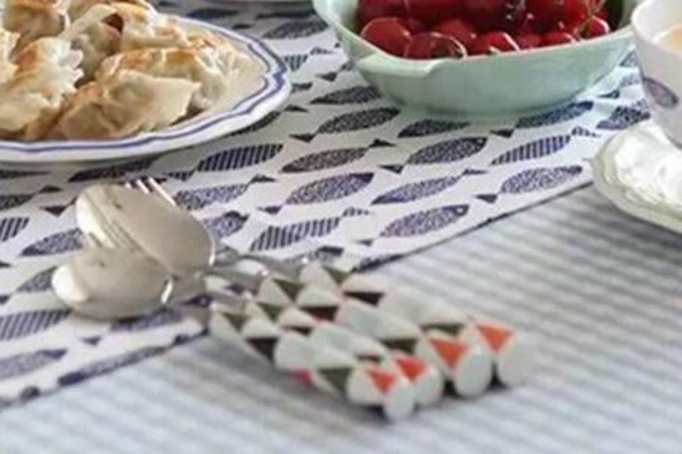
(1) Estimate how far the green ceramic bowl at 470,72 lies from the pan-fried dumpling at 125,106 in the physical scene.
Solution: ~0.5 feet
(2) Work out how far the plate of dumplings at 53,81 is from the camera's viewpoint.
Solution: ~5.7 feet
